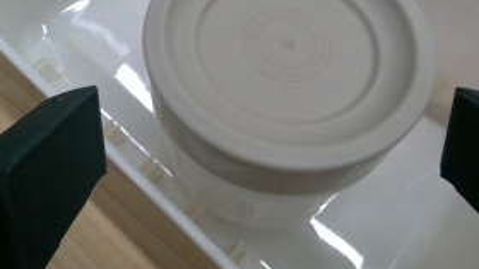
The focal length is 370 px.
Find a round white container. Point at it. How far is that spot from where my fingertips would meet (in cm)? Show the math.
Where the fingertips would meet: at (268, 102), depth ≈ 11.2 cm
Round white container: at (288, 53), depth ≈ 10.4 cm
Forward = object depth − fingertip depth = 10.4 − 11.2 = -0.8 cm
Right of the fingertips ≈ 0.5 cm
Down from the fingertips ≈ -1.4 cm
Distance = √(forward² + right² + down²) = √((-0.8)² + 0.5² + (-1.4)²) = 1.7 cm
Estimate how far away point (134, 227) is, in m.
0.16
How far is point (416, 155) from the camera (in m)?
0.18
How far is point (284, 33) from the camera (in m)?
0.11
